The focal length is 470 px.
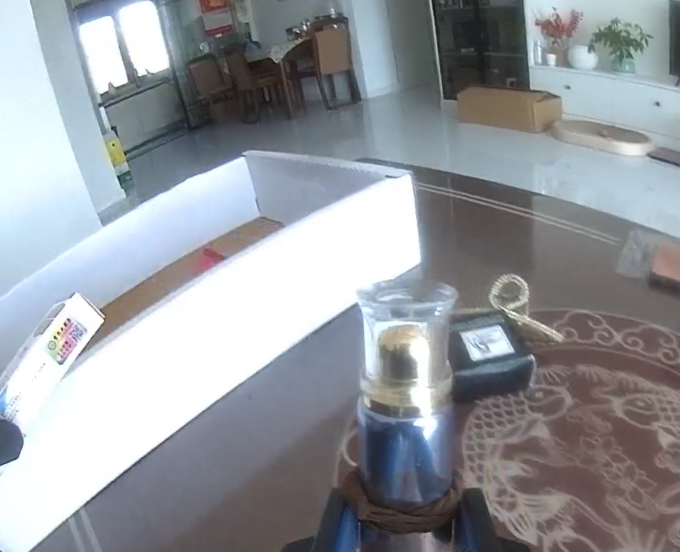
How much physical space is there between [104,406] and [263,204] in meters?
0.427

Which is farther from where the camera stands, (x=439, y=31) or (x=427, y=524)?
(x=439, y=31)

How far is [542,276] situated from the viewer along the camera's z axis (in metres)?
0.438

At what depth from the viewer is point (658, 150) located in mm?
2186

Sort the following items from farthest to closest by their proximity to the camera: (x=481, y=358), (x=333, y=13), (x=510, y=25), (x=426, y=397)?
(x=333, y=13) > (x=510, y=25) > (x=481, y=358) > (x=426, y=397)

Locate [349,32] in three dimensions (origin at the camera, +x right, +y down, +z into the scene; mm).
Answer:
(14, -2457, 4264)

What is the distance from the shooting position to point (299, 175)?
22.82 inches

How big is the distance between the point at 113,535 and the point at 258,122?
488.5 centimetres

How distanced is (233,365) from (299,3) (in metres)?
5.244

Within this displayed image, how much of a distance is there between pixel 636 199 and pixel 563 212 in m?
1.610

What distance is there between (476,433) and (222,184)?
1.658 feet

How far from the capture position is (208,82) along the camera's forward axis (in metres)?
5.080

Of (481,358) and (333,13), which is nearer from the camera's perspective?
(481,358)

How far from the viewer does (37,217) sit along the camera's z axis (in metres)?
1.890

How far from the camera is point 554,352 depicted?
1.128ft

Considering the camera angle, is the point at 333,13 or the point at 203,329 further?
the point at 333,13

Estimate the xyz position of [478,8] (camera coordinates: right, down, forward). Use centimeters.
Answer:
(91.4, -204.3, 299.1)

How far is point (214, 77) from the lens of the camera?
199.83 inches

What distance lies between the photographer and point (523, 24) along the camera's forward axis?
2764 mm

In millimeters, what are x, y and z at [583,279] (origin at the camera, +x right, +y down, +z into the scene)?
(236, -5, 420)

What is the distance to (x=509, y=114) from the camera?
2.757 meters

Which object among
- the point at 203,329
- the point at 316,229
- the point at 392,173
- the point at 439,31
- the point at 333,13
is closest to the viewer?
the point at 203,329

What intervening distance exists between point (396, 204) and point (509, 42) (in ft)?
10.421
